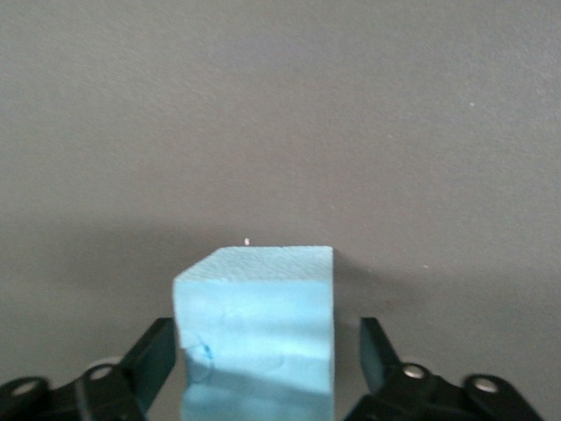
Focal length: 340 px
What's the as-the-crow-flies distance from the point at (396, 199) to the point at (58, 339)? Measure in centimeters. 21.2
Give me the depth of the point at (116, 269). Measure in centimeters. 19.3
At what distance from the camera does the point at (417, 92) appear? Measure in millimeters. 165
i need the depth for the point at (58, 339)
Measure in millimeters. 202
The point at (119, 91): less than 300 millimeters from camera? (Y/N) Y
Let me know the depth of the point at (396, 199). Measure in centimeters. 17.1
